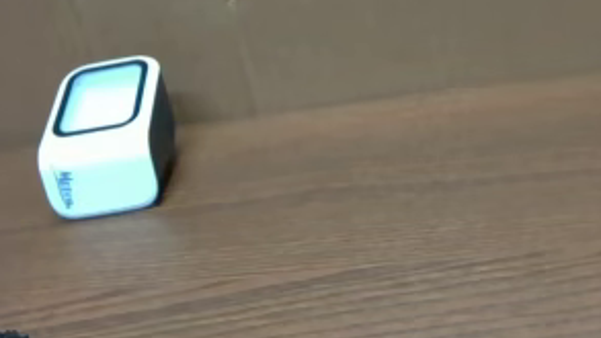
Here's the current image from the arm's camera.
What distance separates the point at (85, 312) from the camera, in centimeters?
~43.6 centimeters
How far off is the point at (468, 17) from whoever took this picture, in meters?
~0.576 meters
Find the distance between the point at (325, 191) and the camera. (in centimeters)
~50.2 centimeters
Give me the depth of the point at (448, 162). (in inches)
~19.7 inches
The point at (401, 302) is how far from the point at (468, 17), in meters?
~0.302 meters
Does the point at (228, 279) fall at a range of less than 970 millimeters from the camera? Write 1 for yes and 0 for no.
1
